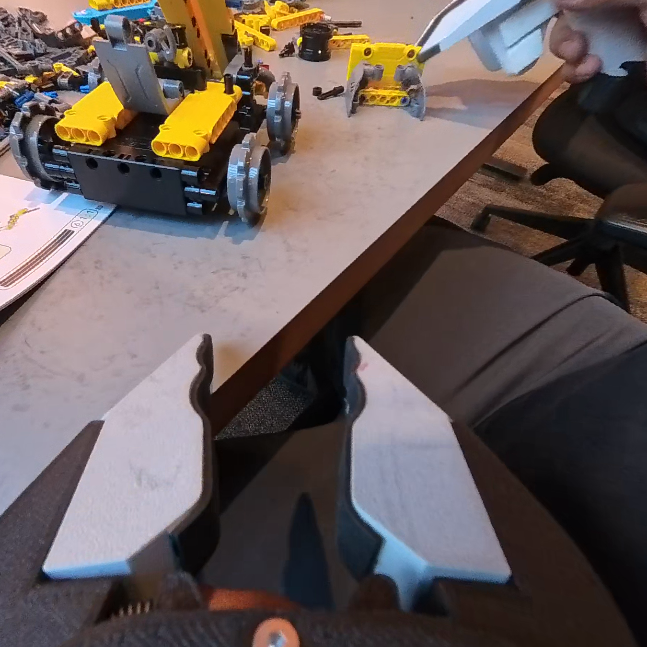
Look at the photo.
(1) distance from the surface at (634, 39) to the surface at (315, 461)? (in centimeters)
Solution: 36.1 cm
(2) Estimate depth: the surface at (22, 66). (in centimeters)
Solution: 29.3 cm
(3) Could you estimate how far the surface at (341, 286) is from the camera? (in centimeters)
Solution: 20.4 cm
